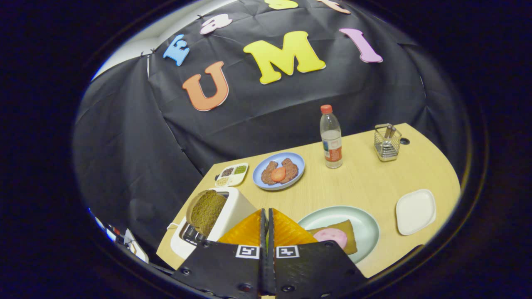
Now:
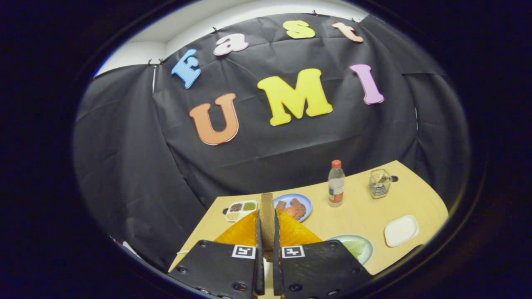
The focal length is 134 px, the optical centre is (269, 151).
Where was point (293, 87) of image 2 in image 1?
[280, 47]
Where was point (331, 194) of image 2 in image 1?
[326, 150]
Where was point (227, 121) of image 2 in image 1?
[217, 86]
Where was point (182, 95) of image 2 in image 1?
[174, 72]
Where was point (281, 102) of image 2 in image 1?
[269, 61]
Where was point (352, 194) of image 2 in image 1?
[354, 154]
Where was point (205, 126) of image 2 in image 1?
[197, 94]
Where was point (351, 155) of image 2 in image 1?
[354, 114]
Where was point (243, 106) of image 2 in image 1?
[231, 70]
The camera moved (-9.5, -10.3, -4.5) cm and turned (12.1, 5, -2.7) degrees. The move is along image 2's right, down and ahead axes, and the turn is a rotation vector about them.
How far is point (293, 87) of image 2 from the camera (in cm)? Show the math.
In image 1: (280, 47)
Lens distortion: too large to triangulate
Depth ~ 65.1 cm
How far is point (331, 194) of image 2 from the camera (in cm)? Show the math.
In image 1: (326, 150)
Lens distortion: too large to triangulate
Depth ~ 45.3 cm
